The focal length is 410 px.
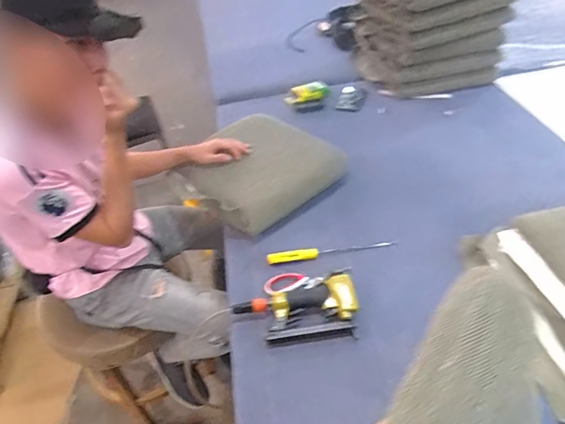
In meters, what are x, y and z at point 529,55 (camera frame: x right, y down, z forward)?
(1.158, -0.735, 2.060)

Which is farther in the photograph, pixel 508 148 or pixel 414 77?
pixel 414 77

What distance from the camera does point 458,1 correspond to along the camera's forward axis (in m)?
1.45

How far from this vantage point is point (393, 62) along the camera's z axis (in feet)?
5.18

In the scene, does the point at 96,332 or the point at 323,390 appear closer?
the point at 323,390

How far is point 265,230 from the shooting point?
1058 mm

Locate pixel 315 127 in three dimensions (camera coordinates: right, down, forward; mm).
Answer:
(116, -298, 1479)

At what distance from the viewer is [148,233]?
3.942 ft

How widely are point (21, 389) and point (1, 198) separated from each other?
4.149 feet

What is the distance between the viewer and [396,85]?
1.64 meters

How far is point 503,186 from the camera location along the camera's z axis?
120.3cm

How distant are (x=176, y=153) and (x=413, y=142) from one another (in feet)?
2.45

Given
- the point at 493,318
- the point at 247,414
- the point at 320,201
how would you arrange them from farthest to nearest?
1. the point at 320,201
2. the point at 247,414
3. the point at 493,318

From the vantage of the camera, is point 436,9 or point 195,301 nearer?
point 195,301

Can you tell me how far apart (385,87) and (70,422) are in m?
1.79

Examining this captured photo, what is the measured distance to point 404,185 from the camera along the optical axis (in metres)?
1.22

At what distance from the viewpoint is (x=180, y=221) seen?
1385 millimetres

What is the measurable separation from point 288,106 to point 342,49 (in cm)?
73.5

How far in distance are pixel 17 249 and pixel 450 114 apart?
1363mm

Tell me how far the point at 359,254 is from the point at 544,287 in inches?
14.25

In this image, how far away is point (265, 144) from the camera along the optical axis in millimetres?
1270

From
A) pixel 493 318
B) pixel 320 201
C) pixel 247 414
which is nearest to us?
pixel 493 318

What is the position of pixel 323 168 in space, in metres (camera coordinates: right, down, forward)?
(0.116, -0.124, 1.192)
